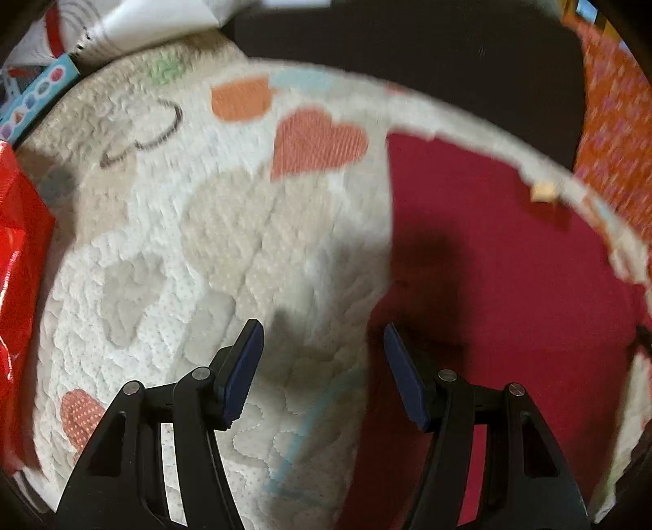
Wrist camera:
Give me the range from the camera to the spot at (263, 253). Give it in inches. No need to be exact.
approx. 6 in

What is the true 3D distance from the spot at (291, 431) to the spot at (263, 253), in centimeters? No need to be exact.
approx. 11 cm

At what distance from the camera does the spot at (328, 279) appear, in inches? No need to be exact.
approx. 6 in

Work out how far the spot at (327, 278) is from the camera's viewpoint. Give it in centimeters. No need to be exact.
approx. 15 cm

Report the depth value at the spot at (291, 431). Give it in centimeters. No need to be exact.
approx. 11 cm

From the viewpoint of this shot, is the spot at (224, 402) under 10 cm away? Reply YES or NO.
YES

